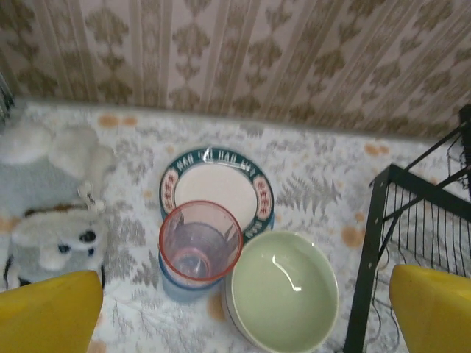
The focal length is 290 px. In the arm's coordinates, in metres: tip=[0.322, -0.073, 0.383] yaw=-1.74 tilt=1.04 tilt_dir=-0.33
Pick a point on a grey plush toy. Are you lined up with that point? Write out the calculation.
Grey plush toy: at (53, 173)
Spot straight below the gripper: (174, 341)
Error right in the picture ≈ -0.184 m
Error up in the picture ≈ 0.188 m
Picture right, in the arm's axes = (cos(yaw), sin(yaw)) = (cos(-1.74), sin(-1.74)) = (-0.168, -0.986)
Picture up, in the arm's axes = (-sin(yaw), cos(yaw)) = (0.986, -0.168)
Move = error right × picture right + error up × picture up = -0.184 × (-0.168, -0.986) + 0.188 × (0.986, -0.168) = (0.216, 0.150) m
New position = tip + move = (0.322, -0.073) + (0.216, 0.150) = (0.538, 0.077) m
Length of the move = √(0.216² + 0.150²) = 0.263 m
Lined up (within 0.02 m)? 0.263 ≥ 0.02, so no
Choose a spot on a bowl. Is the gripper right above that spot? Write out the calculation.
Bowl: at (280, 290)
Spot straight below the gripper: (174, 341)
Error right in the picture ≈ 0.151 m
Error up in the picture ≈ 0.067 m
Picture right, in the arm's axes = (cos(yaw), sin(yaw)) = (cos(-1.74), sin(-1.74)) = (-0.168, -0.986)
Picture up, in the arm's axes = (-sin(yaw), cos(yaw)) = (0.986, -0.168)
Move = error right × picture right + error up × picture up = 0.151 × (-0.168, -0.986) + 0.067 × (0.986, -0.168) = (0.041, -0.160) m
New position = tip + move = (0.322, -0.073) + (0.041, -0.160) = (0.363, -0.233) m
Length of the move = √(0.041² + (-0.160)²) = 0.165 m
Lined up (within 0.02 m)? 0.165 ≥ 0.02, so no
